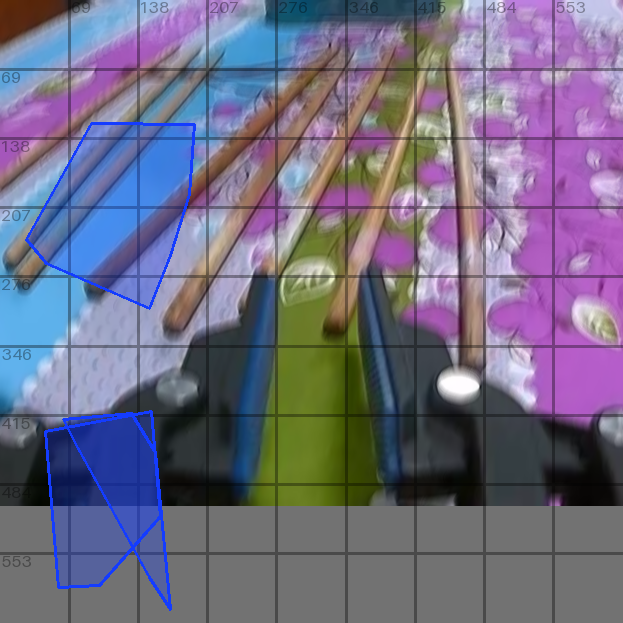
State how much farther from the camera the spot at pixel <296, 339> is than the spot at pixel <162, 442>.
approximately 8.1 cm
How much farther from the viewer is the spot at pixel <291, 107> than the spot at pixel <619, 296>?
approximately 12.7 cm
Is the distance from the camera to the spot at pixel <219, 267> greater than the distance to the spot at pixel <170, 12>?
no
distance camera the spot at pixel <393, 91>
approximately 27.5 cm
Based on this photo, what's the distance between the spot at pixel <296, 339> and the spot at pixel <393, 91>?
approximately 17.5 cm
